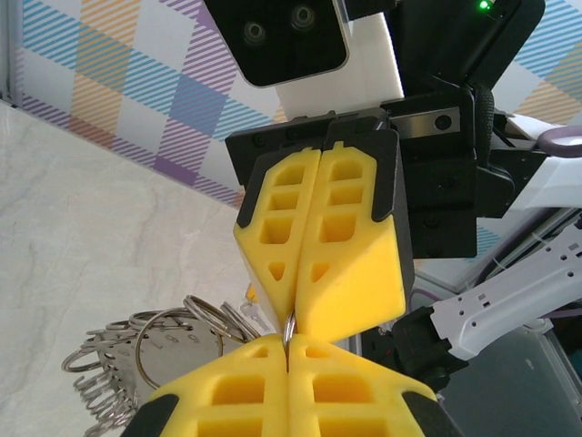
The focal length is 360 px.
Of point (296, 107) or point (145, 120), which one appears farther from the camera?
point (145, 120)

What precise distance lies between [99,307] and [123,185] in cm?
23.5

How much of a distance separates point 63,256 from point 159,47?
370 mm

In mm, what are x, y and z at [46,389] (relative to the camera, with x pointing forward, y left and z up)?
(346, 234, -166)

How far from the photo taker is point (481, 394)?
0.612 metres

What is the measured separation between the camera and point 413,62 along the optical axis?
18.0 cm

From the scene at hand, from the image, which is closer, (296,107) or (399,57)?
(296,107)

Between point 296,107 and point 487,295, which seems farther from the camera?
point 487,295

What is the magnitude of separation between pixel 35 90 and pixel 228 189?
0.400m

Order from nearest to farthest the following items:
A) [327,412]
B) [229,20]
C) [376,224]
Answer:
1. [327,412]
2. [376,224]
3. [229,20]

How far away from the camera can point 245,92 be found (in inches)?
24.47

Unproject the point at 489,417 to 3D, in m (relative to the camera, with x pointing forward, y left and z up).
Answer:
(0.583, -0.336, -0.326)

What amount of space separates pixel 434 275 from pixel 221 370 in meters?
0.810

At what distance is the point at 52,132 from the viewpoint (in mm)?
604

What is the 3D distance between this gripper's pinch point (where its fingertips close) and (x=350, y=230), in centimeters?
3.8

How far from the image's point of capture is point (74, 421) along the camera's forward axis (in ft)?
1.107

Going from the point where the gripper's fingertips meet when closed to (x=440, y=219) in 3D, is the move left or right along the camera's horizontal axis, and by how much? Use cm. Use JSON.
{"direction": "right", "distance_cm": 6.2}

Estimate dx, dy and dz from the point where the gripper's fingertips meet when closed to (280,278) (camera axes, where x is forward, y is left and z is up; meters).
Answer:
(0.007, 0.002, 0.019)

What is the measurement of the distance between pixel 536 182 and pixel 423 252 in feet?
0.478

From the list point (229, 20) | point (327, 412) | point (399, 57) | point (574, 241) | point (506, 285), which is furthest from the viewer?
point (506, 285)

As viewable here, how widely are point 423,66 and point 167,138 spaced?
0.598m

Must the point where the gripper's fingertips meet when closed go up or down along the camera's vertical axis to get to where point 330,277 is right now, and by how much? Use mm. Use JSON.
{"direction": "up", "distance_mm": 21}

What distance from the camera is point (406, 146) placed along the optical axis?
0.144 m

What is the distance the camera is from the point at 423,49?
0.177m

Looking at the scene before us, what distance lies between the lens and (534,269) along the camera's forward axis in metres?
0.398

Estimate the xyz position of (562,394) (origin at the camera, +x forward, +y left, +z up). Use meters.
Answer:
(0.716, -0.559, -0.353)

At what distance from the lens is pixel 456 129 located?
0.446 ft
